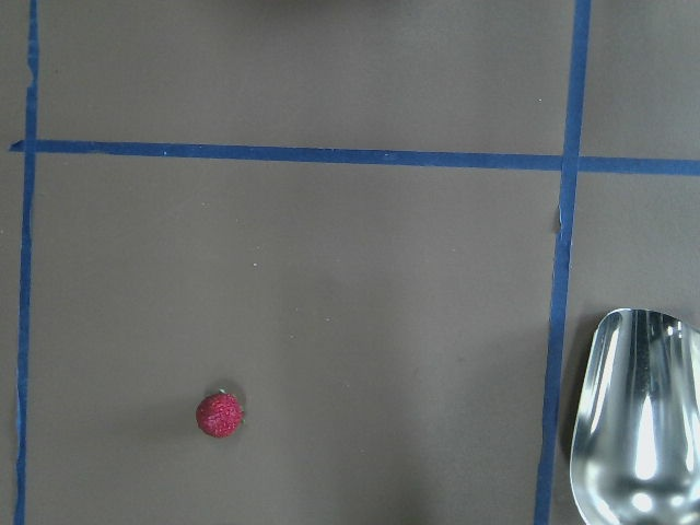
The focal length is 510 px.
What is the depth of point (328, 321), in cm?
36.6
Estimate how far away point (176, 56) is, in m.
0.37
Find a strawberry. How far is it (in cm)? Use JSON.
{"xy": [220, 412], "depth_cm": 35.6}
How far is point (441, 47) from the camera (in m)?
0.35
